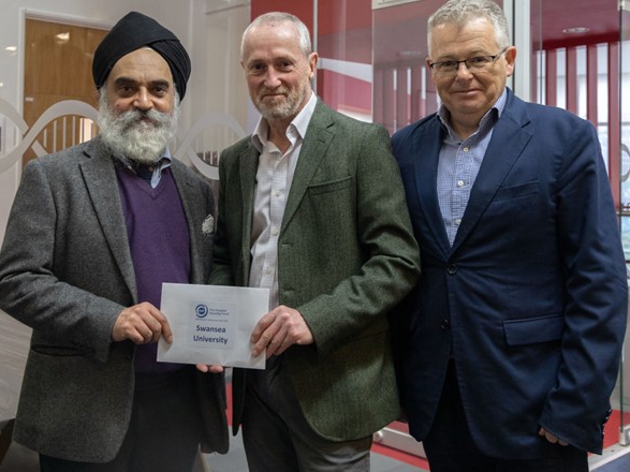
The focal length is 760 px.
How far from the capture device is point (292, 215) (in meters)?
1.98

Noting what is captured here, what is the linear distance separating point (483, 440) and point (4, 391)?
5.20 feet

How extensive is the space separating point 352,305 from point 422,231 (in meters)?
0.30

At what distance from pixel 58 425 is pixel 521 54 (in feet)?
8.74

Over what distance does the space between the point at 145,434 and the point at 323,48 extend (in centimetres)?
255

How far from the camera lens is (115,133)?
6.66ft

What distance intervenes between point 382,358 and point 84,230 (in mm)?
850

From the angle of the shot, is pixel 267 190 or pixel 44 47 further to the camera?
pixel 44 47

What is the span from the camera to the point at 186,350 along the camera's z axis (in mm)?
1895

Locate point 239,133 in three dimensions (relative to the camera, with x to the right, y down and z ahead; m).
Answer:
(-0.34, -0.46, 3.39)

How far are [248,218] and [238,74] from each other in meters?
1.47

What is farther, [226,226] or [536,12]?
[536,12]

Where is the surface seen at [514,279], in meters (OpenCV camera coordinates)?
(0.51, 0.11, 1.94)

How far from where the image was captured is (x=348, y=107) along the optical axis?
4.10 m

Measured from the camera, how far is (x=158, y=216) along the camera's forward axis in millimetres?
2043

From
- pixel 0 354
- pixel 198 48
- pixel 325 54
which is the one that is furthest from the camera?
pixel 325 54

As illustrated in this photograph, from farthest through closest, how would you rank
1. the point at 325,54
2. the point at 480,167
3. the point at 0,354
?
1. the point at 325,54
2. the point at 0,354
3. the point at 480,167

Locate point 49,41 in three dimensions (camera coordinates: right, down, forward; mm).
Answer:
(-923, -678, 2619)

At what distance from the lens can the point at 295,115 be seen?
2.06 m

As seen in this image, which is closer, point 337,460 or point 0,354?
point 337,460

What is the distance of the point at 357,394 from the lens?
1.98m

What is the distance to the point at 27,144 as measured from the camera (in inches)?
100.0

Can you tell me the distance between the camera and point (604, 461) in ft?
13.8
